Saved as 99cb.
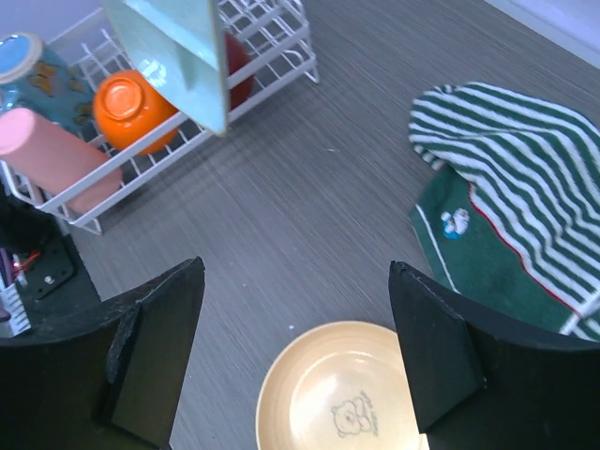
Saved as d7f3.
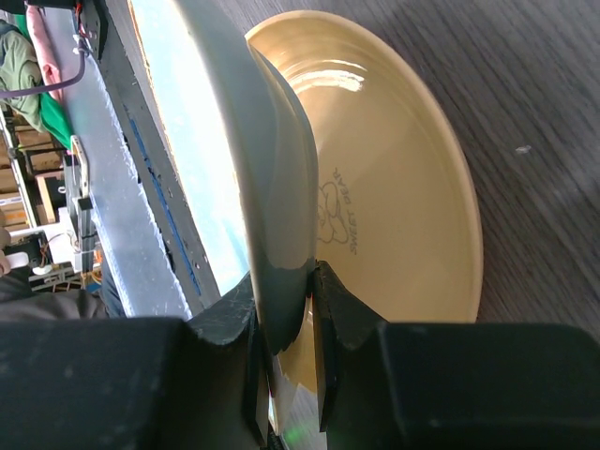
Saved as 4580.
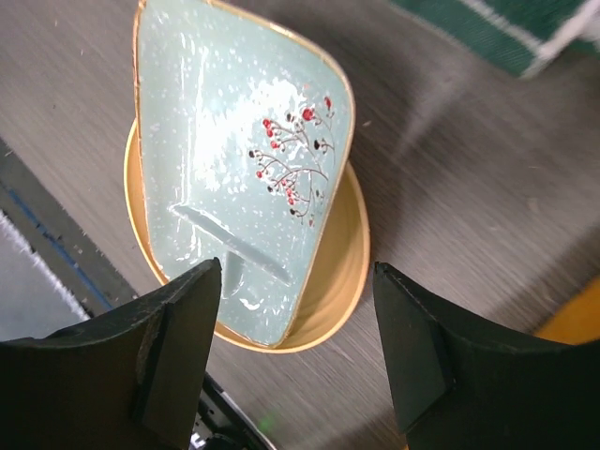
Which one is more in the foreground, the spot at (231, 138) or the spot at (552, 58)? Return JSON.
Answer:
{"estimate": "spot at (552, 58)"}
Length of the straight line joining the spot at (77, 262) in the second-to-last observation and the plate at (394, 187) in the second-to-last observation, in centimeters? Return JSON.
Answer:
{"estimate_cm": 114.4}
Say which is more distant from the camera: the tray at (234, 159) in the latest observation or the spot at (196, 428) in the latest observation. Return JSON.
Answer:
{"estimate": "spot at (196, 428) in the latest observation"}
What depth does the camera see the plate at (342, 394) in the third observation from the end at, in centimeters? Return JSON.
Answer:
{"estimate_cm": 39.3}
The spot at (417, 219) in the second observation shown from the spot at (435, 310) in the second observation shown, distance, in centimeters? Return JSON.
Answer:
{"estimate_cm": 4.0}
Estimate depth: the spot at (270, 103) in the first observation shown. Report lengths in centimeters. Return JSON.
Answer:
{"estimate_cm": 55.4}
